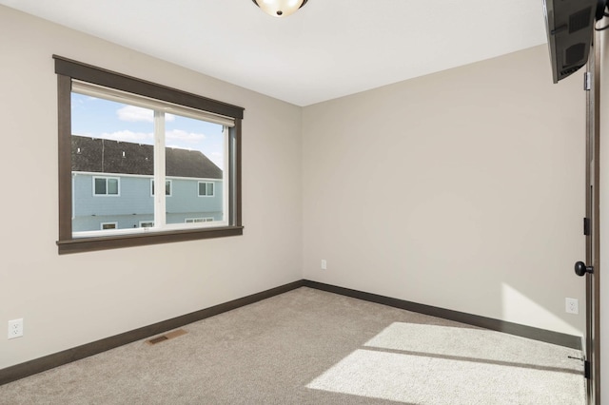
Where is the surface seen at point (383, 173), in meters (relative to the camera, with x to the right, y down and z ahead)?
(0.91, -0.33, 3.82)

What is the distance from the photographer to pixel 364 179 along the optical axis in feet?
13.1

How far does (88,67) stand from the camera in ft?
8.50

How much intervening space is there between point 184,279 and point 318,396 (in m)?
1.79

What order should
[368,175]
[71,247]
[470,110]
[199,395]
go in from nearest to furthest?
[199,395]
[71,247]
[470,110]
[368,175]

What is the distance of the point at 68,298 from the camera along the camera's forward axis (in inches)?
99.0

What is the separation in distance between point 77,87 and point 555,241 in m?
4.02

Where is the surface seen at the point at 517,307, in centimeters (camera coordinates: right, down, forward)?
(189, 93, 295)

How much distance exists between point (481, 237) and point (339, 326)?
1.60 metres

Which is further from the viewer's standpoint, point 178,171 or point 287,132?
point 287,132

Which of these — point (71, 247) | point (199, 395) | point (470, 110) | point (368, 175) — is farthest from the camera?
point (368, 175)

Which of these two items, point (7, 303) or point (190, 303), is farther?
point (190, 303)

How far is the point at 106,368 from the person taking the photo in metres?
2.40

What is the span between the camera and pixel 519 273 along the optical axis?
2.95 metres

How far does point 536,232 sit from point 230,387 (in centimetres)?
274

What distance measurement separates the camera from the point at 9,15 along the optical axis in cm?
225

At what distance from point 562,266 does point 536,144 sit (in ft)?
3.43

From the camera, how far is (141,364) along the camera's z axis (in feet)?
8.05

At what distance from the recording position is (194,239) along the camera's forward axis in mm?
3336

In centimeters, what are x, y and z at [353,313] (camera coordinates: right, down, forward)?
(52, 118, 354)

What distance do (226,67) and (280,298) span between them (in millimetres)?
2673

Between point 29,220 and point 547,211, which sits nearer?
point 29,220

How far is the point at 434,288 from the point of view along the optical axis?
3.45 meters
